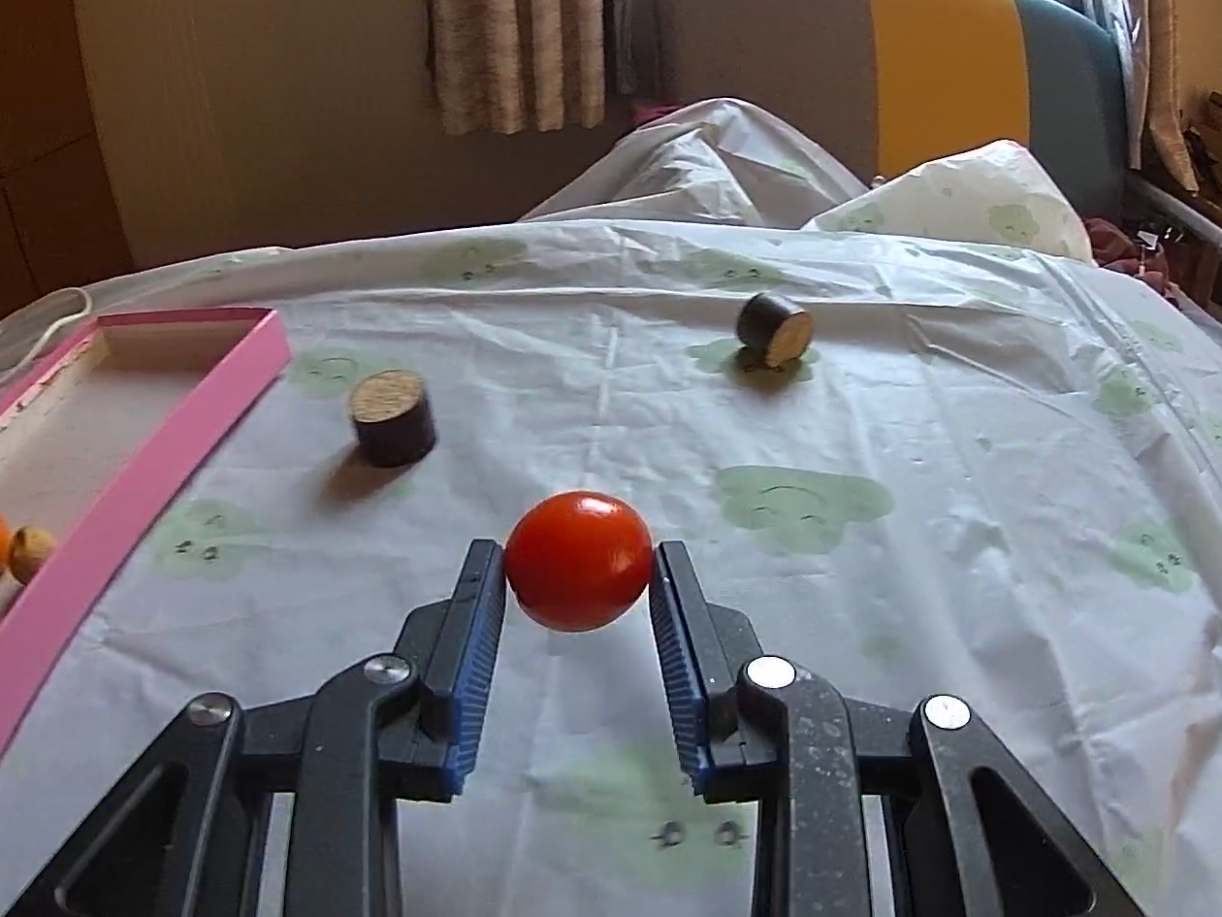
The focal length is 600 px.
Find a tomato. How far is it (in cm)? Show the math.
Location: (577, 561)
Edges: (514, 593), (647, 526)
Apparent size = sqrt((647 - 514)^2 + (593 - 526)^2) = 149 px
Real size ≈ 3.0 cm
Distance from the camera = focal length * real size / apparent size = 600 * 3.0 / 149 = 12.1 cm
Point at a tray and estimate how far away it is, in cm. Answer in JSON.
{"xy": [192, 423], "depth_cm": 22.7}
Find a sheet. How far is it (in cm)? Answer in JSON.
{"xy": [968, 598], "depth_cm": 16.5}
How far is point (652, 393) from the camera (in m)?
0.273
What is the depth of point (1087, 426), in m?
0.227
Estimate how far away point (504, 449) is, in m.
0.246
